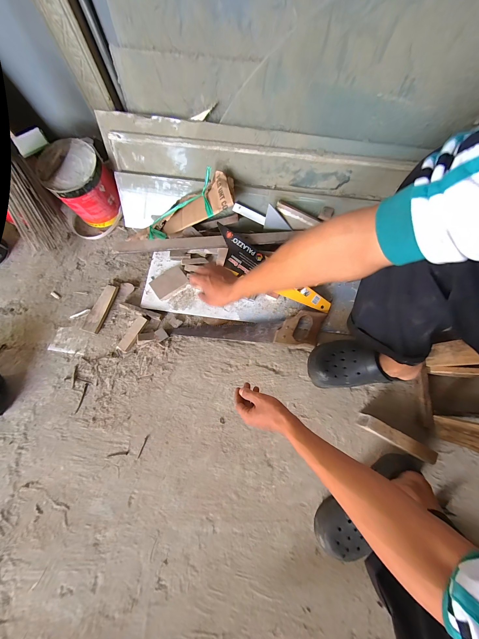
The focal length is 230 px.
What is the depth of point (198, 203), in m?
0.593
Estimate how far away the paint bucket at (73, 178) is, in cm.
65.9
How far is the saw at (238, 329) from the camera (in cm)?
63.9
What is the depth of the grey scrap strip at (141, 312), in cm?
65.0
